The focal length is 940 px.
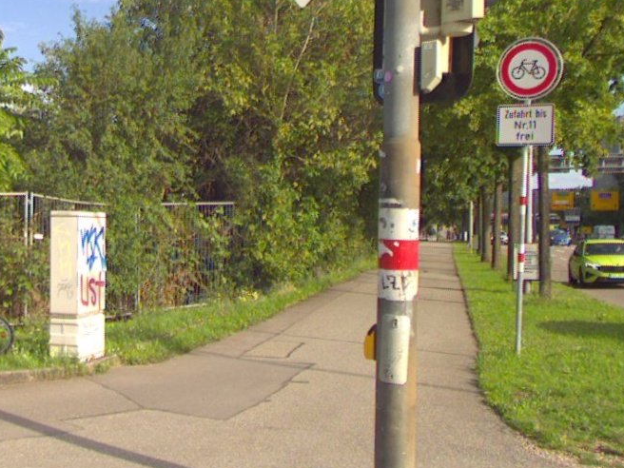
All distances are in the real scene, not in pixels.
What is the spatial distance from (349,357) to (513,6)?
38.5 ft

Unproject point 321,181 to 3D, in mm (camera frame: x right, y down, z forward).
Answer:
(152, -1298, 25137)

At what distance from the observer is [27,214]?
1260 cm

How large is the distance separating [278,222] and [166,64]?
422 cm

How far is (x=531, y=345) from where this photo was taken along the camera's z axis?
39.6 feet

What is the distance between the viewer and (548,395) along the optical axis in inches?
358

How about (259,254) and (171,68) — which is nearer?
(171,68)

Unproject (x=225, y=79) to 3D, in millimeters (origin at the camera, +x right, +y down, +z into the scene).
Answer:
(-1446, -2508, 16075)

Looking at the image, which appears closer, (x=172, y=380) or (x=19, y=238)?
(x=172, y=380)

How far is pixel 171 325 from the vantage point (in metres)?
11.8

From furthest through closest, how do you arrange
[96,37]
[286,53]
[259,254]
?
[259,254]
[286,53]
[96,37]

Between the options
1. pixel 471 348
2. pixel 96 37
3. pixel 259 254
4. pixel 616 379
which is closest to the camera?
pixel 616 379

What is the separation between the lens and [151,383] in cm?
859

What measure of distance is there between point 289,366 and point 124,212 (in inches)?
235

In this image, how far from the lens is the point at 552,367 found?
1063 centimetres

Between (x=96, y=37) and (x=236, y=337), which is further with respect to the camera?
(x=96, y=37)

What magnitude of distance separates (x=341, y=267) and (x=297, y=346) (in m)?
16.8

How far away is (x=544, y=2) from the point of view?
19.6 m

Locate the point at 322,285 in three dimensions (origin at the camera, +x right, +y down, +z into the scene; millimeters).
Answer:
(179, 1137, 22378)

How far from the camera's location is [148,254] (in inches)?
641

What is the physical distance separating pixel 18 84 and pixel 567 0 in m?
10.8

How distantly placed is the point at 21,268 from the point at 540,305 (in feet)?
33.3

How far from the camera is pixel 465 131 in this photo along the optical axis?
19948 millimetres
